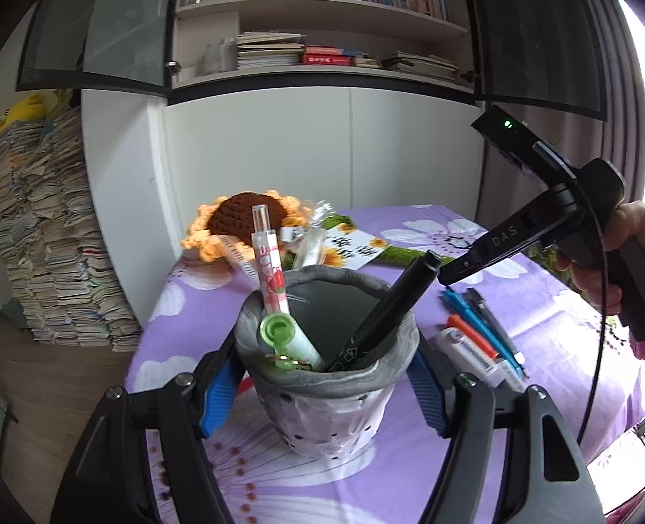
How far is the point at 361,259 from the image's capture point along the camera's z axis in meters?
0.321

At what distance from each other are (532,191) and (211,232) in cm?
93.1

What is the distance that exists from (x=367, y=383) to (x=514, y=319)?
264 millimetres

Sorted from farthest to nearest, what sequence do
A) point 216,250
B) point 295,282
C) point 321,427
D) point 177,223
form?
point 177,223 → point 216,250 → point 295,282 → point 321,427

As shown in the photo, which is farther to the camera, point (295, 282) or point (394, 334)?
point (295, 282)

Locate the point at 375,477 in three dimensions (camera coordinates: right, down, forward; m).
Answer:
(0.033, 0.139, 0.123)

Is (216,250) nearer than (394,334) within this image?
No

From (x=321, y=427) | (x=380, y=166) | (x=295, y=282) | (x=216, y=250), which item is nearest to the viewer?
(x=321, y=427)

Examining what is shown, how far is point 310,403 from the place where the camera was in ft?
0.259

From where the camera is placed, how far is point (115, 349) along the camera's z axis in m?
0.795

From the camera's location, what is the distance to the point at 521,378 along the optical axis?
0.163 m

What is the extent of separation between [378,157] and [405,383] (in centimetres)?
68.0

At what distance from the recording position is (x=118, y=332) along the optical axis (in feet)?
2.557

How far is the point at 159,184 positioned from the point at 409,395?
2.278ft

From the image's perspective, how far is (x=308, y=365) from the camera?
0.099 metres

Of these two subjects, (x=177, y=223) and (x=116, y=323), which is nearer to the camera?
(x=177, y=223)

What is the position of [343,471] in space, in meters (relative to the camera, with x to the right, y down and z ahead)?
(0.012, 0.136, 0.129)

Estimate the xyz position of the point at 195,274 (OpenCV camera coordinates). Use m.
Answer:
(-0.184, 0.018, 0.348)

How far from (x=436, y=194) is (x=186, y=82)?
0.866 metres

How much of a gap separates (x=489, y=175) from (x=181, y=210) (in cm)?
108.6

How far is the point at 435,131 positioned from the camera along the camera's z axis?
711mm

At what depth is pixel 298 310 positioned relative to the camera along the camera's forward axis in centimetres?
12.9

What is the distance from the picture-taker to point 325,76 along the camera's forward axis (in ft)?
1.951
